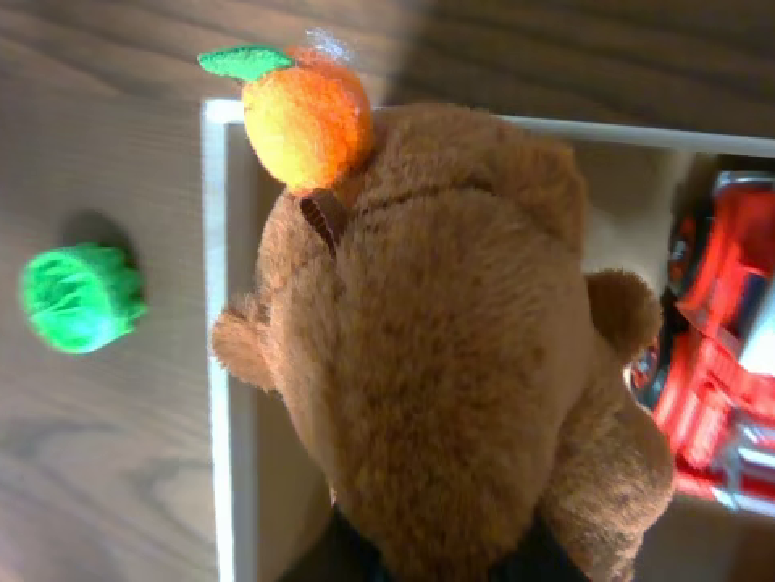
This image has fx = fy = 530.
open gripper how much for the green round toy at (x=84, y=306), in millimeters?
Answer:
54
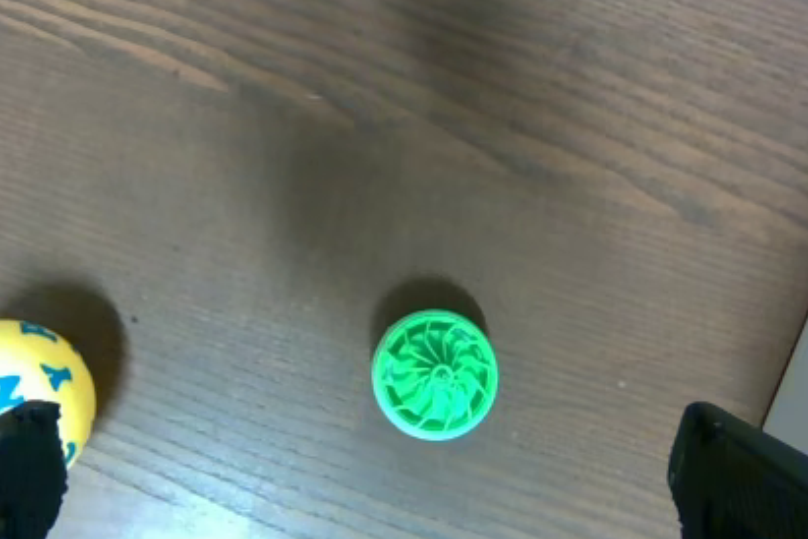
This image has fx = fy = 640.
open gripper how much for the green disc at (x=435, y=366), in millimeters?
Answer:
50
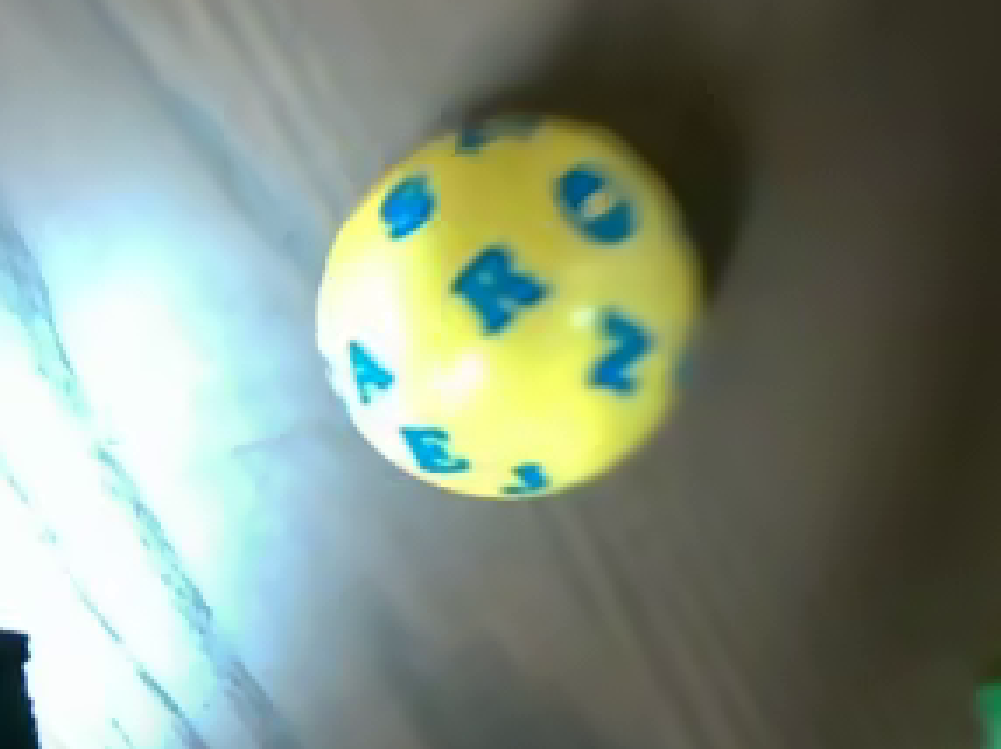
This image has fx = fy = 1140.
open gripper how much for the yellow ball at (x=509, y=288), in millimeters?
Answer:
63
